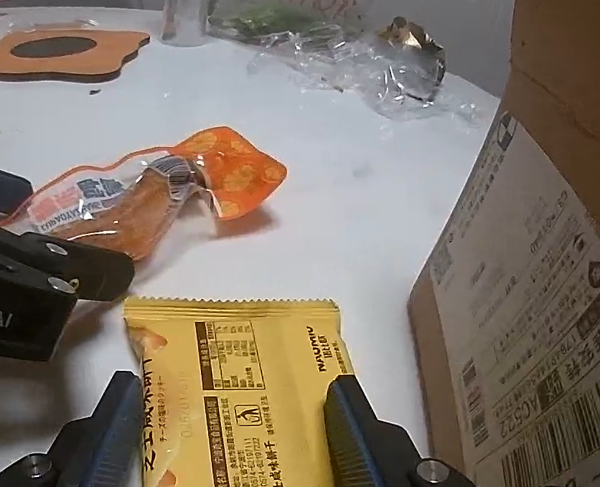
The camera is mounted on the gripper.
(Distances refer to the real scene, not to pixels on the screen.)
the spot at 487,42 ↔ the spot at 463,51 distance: 7.8cm
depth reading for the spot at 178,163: 21.2cm
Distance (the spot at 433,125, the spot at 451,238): 30.0cm
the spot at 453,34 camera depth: 103.5cm
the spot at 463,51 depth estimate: 106.3cm
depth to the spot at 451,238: 16.1cm
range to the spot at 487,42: 104.1cm
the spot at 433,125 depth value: 42.5cm
